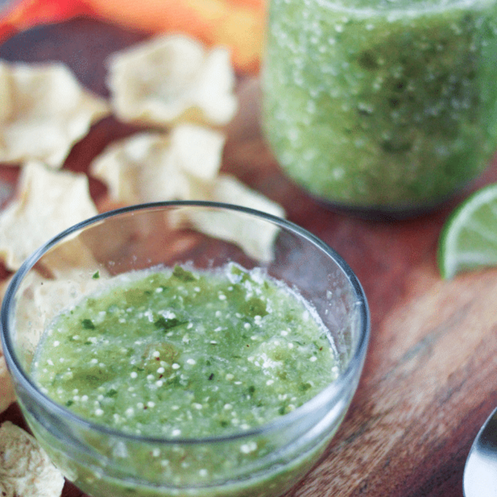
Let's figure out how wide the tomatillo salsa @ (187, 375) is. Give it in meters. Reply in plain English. roughly 0.083 m
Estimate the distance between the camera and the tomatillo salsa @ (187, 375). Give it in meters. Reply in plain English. Somewhere near 0.280 m.
